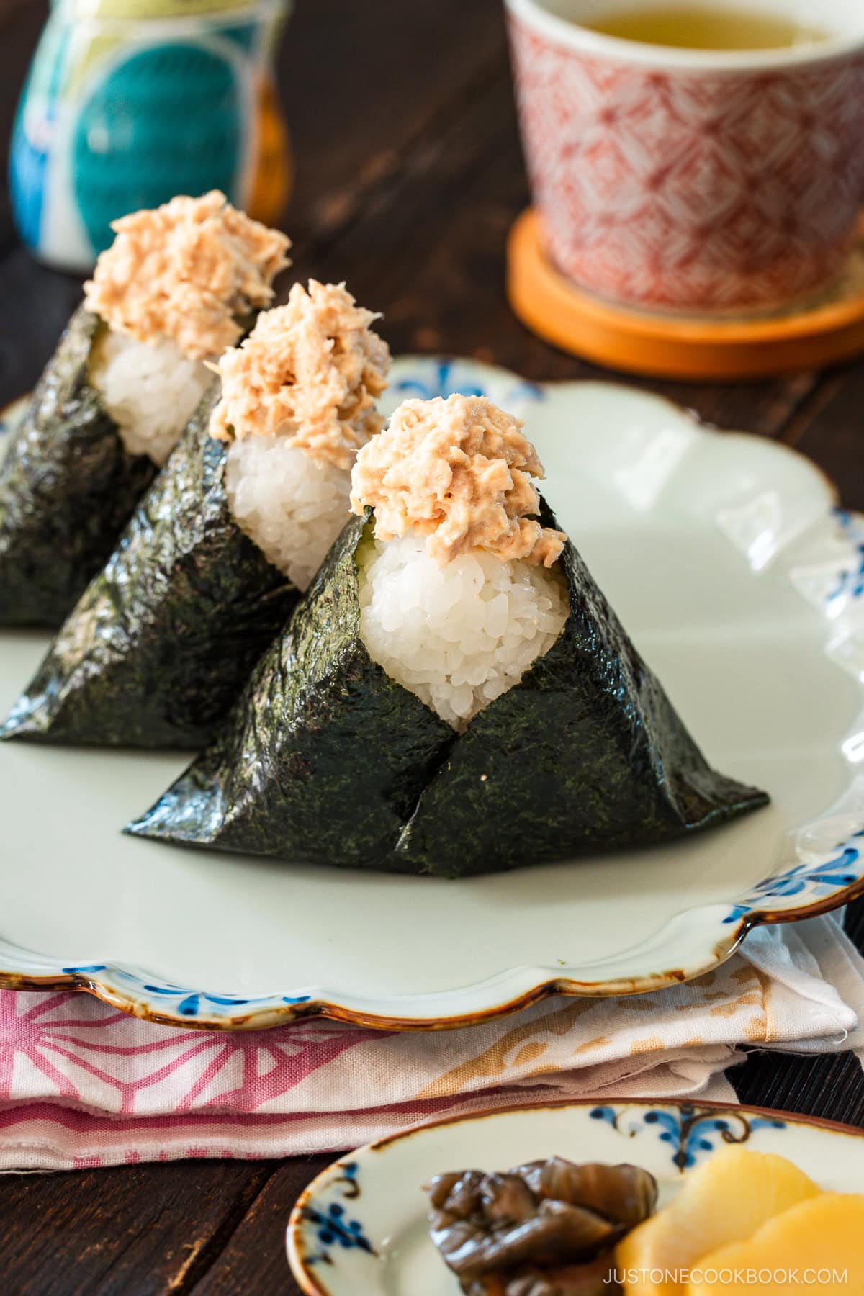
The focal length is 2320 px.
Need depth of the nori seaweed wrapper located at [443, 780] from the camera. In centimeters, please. 40.5 centimeters
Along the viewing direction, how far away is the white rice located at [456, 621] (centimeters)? 39.2 centimeters
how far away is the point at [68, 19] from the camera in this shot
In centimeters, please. 59.1 centimeters
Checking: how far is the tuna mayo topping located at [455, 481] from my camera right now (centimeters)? 38.2 centimeters
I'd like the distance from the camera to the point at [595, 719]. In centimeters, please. 40.4 centimeters
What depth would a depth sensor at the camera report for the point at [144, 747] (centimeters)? 45.0 centimeters
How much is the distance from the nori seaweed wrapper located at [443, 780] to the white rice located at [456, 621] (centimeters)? 3.1 centimeters
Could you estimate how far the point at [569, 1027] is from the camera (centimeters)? 38.5 centimeters
